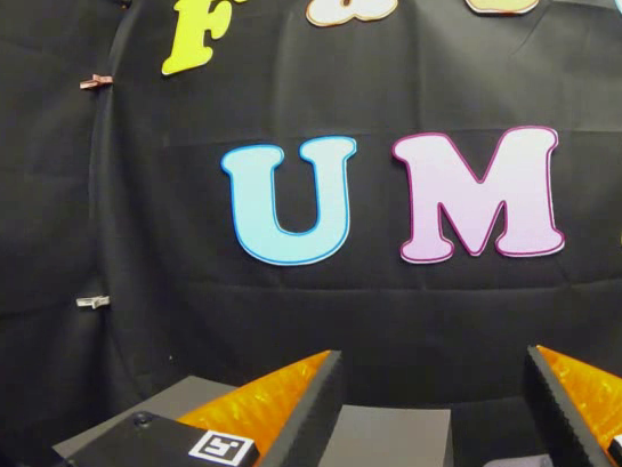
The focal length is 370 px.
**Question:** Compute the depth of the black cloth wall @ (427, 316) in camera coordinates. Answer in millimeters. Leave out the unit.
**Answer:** 787

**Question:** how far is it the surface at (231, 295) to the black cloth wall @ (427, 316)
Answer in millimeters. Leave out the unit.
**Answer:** 495

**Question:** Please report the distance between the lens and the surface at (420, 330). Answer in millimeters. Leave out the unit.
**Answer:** 794

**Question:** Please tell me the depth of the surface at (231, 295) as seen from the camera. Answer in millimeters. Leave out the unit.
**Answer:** 954

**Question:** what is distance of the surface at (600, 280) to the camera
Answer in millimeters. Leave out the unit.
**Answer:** 644

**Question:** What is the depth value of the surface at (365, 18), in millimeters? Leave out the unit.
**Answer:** 782

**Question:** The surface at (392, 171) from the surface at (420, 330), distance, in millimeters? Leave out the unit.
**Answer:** 414

